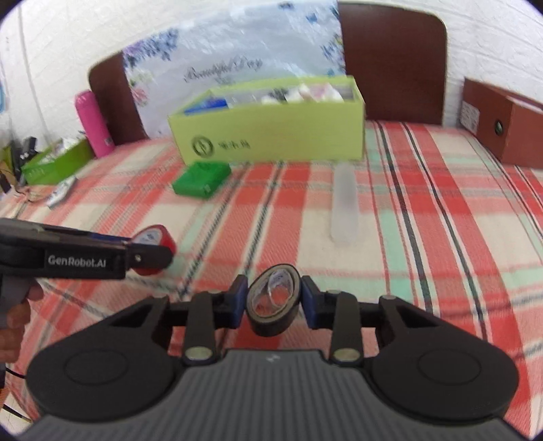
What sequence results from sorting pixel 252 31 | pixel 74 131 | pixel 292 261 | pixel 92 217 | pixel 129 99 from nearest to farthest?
pixel 292 261
pixel 92 217
pixel 252 31
pixel 129 99
pixel 74 131

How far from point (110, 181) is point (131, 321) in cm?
43.9

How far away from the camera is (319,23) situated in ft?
1.136

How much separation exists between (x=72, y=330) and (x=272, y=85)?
1.563ft

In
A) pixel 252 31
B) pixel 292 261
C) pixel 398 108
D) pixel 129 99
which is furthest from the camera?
pixel 129 99

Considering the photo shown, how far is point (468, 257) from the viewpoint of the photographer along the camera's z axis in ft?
0.615

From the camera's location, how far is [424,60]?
0.340 meters

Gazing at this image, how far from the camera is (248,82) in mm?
445

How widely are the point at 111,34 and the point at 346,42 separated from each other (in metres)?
0.562

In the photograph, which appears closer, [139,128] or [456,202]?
[456,202]

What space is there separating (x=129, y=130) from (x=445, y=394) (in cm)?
73.2

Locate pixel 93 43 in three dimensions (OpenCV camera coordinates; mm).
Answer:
(-483, -475, 417)

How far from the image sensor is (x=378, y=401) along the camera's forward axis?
39 millimetres

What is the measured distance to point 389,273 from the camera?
19.5 cm

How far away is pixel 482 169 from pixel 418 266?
0.782 feet

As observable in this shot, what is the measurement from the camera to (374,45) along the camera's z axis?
1.150ft

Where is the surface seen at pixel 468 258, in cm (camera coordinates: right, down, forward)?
(18.9, 3.7, 18.7)

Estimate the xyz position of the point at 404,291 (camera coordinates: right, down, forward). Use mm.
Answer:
(107, 58, 179)

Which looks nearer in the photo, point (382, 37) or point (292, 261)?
point (292, 261)

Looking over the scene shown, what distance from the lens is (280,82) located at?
409 mm

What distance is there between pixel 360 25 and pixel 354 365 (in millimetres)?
496

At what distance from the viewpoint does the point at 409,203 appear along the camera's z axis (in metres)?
0.256

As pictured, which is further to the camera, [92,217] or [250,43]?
[250,43]
